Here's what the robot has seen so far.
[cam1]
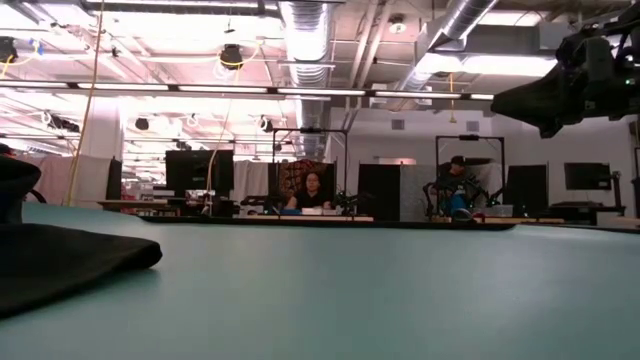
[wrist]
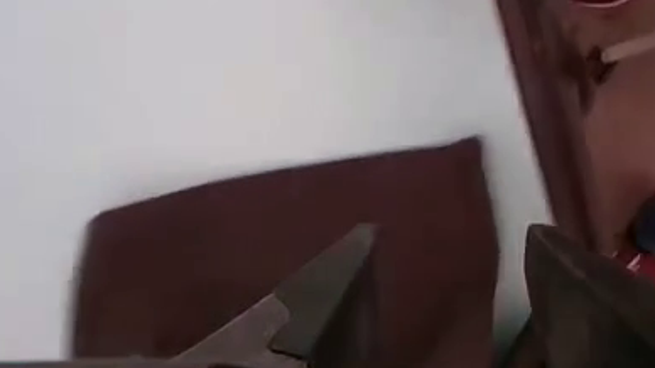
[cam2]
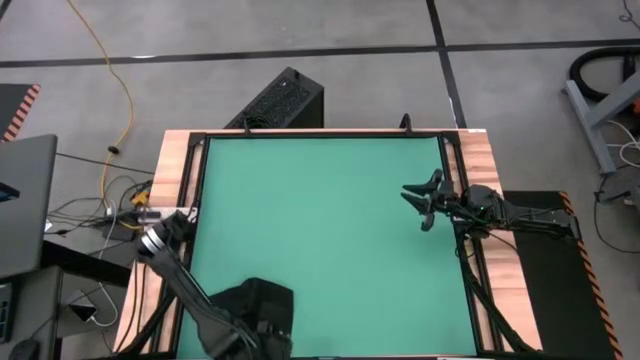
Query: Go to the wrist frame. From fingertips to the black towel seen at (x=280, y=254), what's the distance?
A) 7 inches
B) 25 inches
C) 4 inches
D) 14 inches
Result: C)
